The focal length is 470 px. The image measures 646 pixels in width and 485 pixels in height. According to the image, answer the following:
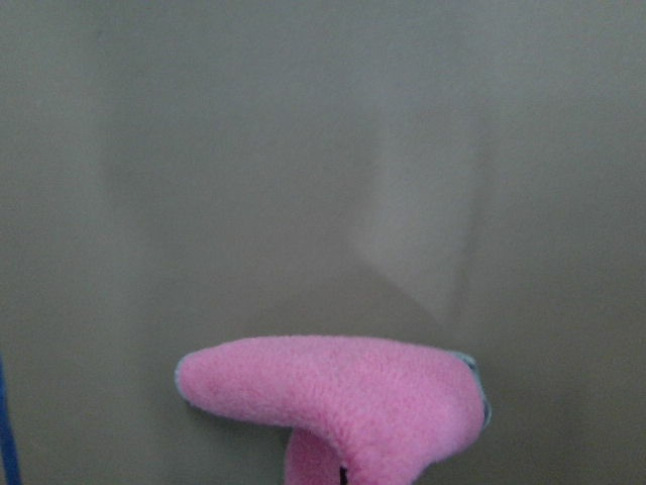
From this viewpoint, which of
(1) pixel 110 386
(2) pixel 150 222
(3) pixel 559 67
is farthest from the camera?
(1) pixel 110 386

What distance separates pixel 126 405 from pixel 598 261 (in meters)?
0.268

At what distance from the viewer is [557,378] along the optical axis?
251 mm

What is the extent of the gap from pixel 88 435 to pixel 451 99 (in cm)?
27.5

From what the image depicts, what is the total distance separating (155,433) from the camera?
270 mm

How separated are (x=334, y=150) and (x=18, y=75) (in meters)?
0.163

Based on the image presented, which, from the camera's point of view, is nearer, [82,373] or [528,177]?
[528,177]

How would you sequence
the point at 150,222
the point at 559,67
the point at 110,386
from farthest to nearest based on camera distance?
the point at 110,386 > the point at 150,222 > the point at 559,67

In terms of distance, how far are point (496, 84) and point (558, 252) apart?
0.090 meters

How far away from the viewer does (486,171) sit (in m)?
0.231

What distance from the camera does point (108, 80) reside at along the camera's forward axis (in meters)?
0.232

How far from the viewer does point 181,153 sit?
23.7 cm

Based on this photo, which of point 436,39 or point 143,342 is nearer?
point 436,39

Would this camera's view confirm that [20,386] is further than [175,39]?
Yes

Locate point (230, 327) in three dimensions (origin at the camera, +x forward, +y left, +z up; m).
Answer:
(0.255, 0.051, -0.047)

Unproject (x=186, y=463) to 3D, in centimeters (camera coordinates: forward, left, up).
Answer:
(27.3, 8.1, -13.0)

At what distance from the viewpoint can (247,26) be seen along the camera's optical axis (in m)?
0.223

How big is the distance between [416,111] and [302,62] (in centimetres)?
6.0

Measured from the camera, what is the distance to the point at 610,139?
0.225 meters

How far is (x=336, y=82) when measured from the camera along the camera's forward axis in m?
0.226

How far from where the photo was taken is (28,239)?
0.250 meters

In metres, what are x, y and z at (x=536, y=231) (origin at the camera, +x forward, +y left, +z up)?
(0.236, -0.107, 0.005)

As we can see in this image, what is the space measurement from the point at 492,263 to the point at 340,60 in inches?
4.99
